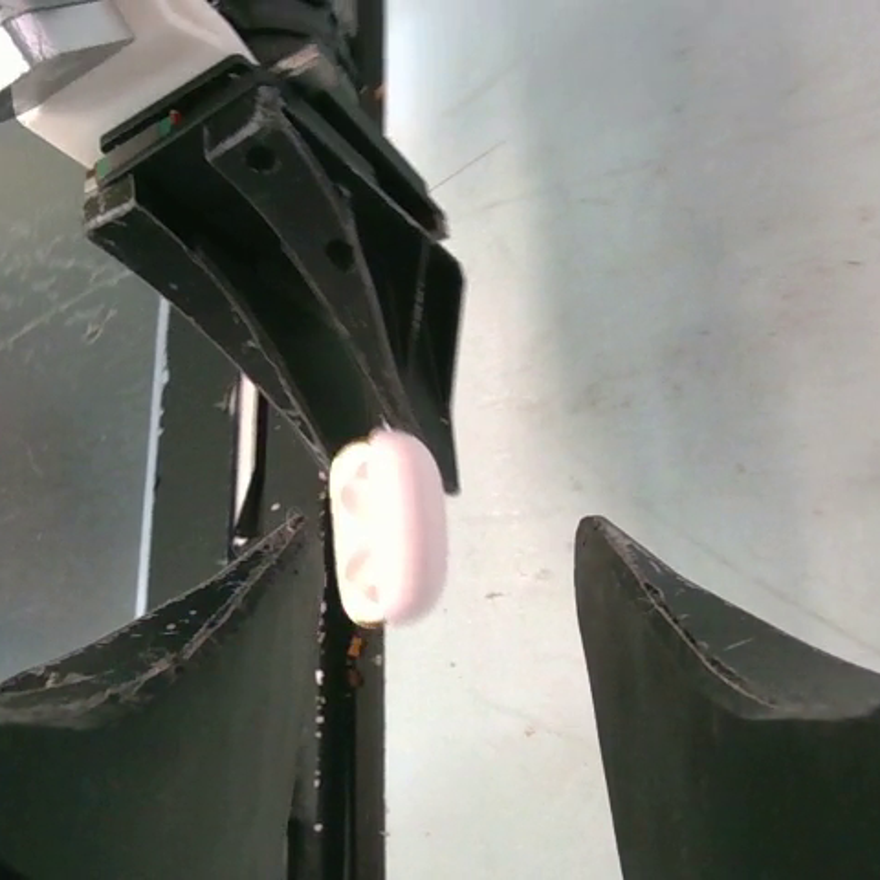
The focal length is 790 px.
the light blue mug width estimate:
Not in this picture
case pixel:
(442, 539)
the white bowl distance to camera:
No white bowl in this image
